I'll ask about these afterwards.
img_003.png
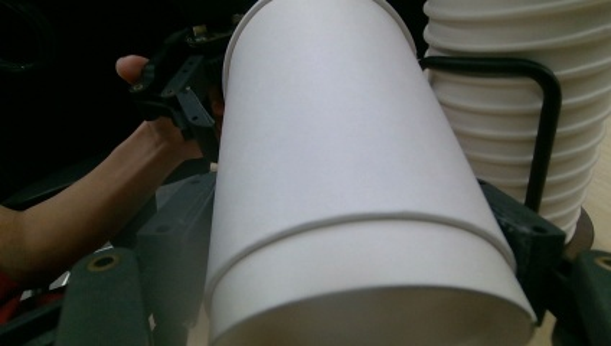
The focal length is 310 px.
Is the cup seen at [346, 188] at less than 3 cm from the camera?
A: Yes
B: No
B
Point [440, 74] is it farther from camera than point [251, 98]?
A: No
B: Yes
B
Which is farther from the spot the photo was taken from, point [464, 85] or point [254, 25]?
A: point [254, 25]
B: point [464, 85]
B
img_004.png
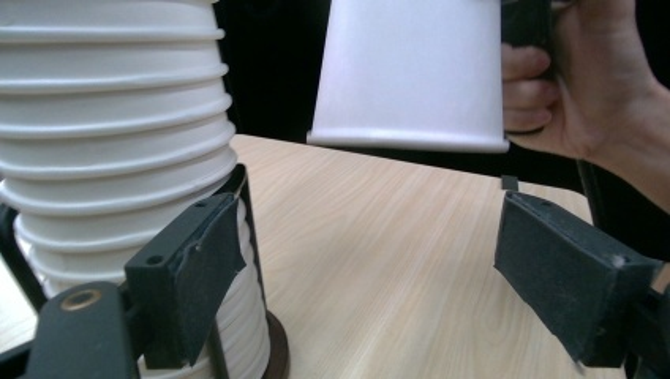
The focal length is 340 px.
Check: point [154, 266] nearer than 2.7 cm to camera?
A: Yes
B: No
B
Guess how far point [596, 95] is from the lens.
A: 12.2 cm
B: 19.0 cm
B
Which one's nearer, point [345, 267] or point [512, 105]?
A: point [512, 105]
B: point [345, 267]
A
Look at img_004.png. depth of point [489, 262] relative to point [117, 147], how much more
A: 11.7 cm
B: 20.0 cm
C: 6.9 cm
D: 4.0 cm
B
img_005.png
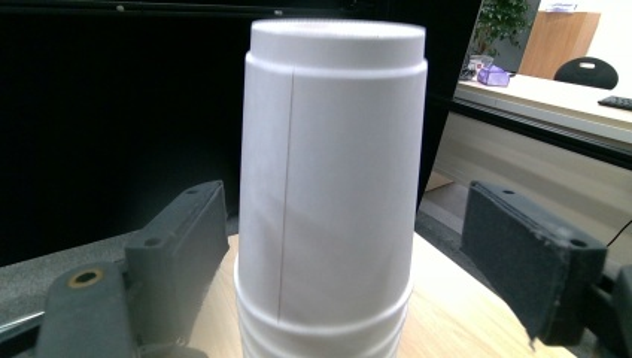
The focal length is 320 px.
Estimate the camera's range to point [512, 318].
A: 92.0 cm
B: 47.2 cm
B
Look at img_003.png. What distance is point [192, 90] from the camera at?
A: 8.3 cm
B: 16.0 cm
B
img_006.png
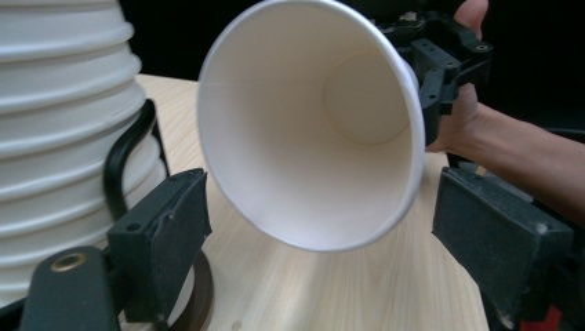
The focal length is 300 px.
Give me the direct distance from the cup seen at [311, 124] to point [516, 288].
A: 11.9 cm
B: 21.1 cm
A
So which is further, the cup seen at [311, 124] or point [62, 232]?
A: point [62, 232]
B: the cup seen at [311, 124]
B
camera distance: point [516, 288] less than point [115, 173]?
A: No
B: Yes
B
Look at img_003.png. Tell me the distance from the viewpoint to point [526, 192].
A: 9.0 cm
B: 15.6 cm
B
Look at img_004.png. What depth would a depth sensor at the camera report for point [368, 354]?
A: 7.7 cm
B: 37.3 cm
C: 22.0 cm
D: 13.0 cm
C
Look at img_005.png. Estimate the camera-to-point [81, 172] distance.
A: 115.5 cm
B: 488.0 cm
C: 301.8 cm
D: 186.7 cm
A
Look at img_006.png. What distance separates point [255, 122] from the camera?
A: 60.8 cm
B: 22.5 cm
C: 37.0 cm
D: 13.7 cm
D
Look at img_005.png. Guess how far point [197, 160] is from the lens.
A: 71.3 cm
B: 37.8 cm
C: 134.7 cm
C
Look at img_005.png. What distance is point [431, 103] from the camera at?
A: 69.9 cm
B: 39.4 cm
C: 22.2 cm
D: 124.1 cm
D
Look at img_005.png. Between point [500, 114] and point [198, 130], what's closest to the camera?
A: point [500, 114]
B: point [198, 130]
A
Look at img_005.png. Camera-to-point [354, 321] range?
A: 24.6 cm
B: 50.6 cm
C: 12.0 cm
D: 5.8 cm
C
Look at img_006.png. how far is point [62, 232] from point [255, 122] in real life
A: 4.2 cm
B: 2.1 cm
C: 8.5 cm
C
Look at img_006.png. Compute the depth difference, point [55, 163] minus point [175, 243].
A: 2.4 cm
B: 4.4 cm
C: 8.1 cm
A
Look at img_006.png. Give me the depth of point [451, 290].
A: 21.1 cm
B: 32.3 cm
A
